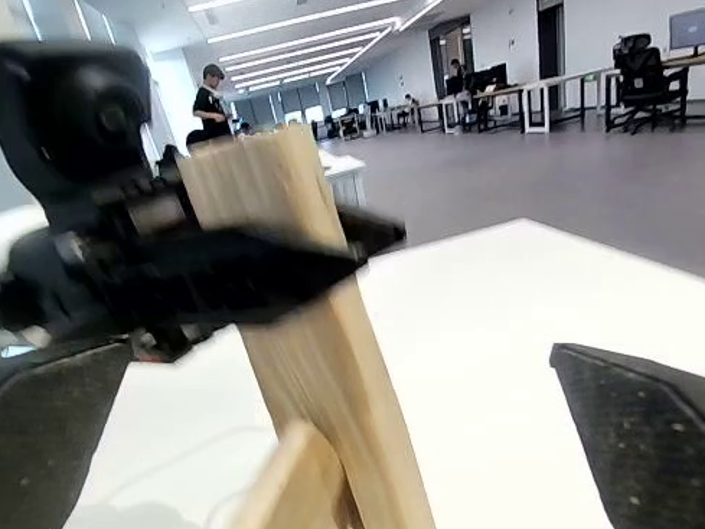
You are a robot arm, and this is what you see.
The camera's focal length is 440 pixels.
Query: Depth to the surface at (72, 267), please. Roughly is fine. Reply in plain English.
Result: Depth: 14 cm.
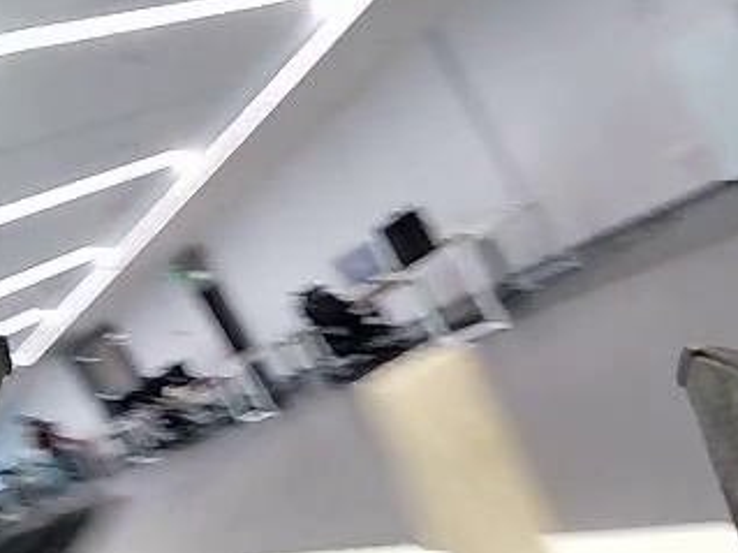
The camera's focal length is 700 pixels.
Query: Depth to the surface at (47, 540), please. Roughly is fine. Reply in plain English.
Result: Depth: 24 cm.
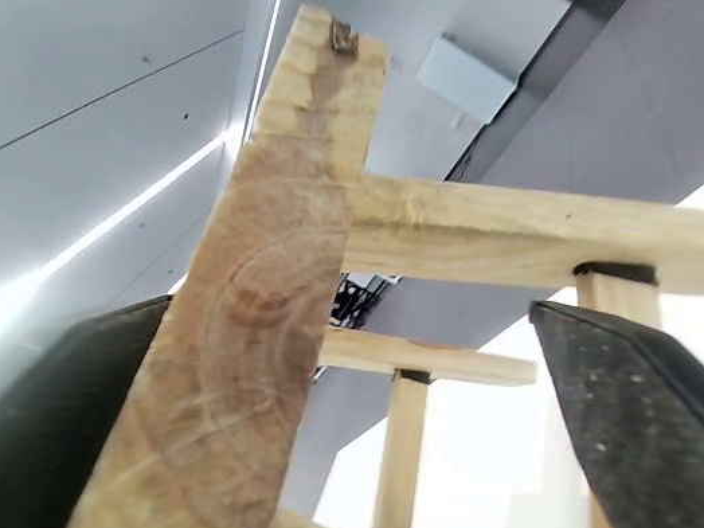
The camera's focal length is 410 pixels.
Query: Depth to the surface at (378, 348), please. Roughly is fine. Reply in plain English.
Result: Depth: 21 cm.
